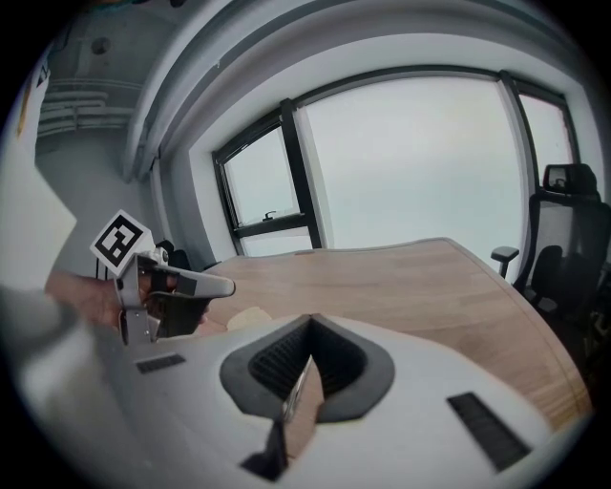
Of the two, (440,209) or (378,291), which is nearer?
(378,291)

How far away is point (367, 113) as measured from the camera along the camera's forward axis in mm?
725

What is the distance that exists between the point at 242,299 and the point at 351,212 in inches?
33.92

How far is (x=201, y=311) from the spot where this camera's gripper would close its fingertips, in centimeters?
14.7

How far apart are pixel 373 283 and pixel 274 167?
1140 millimetres

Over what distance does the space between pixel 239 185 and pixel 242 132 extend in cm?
51.0

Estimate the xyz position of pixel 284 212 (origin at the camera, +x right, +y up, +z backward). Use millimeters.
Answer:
(-209, 256, -1201)

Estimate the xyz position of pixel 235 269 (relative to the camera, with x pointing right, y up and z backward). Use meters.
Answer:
(-0.414, -0.154, -0.756)

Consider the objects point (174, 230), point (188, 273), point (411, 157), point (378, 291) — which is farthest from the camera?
point (174, 230)

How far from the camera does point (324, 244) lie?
3.524 feet

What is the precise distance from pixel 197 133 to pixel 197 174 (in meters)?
0.378

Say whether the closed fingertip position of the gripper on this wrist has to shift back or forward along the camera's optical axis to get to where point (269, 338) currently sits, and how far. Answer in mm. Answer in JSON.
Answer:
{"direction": "back", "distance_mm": 36}

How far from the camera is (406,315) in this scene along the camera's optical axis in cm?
23.3

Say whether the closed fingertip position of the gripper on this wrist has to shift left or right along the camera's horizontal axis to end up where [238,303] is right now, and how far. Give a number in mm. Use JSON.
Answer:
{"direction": "left", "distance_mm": 217}

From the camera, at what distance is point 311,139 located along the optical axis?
920mm

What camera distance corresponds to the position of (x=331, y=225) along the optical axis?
1076 mm

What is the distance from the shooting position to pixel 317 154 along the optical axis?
94.4 centimetres

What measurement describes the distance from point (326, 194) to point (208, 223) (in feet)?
3.595

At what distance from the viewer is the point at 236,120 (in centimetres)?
87.3

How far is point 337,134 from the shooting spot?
849mm

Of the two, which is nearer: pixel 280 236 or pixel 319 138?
pixel 319 138

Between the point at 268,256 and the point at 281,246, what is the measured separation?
0.411m

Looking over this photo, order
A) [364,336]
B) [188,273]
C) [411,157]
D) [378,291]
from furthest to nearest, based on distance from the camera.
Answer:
[411,157]
[378,291]
[188,273]
[364,336]

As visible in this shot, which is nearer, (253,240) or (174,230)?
(253,240)

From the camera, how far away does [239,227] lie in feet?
4.574

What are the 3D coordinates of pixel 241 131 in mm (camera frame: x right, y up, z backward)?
(-610, 1006, -1040)

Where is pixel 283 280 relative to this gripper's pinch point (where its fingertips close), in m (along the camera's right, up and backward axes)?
(-0.086, -0.085, -0.406)
